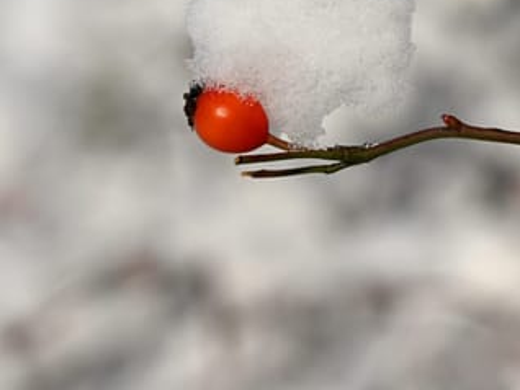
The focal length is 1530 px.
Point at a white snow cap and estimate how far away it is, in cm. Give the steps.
Location: (303, 30)
Endpoints: (190, 5), (411, 54)
Apparent span = sqrt((411 - 190)^2 + (54 - 5)^2) = 226 px
Real span ≈ 3.2 cm
Depth = focal length * real span / apparent span = 1530 * 3.2 / 226 = 21.7 cm
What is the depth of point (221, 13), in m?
0.214
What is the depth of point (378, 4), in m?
0.217
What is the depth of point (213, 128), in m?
0.211
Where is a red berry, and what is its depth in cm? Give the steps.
Location: (229, 121)
Endpoints: (195, 105), (267, 137)
Apparent span = sqrt((267 - 195)^2 + (137 - 105)^2) = 79 px
Real span ≈ 1.1 cm
Depth = focal length * real span / apparent span = 1530 * 1.1 / 79 = 21.3 cm
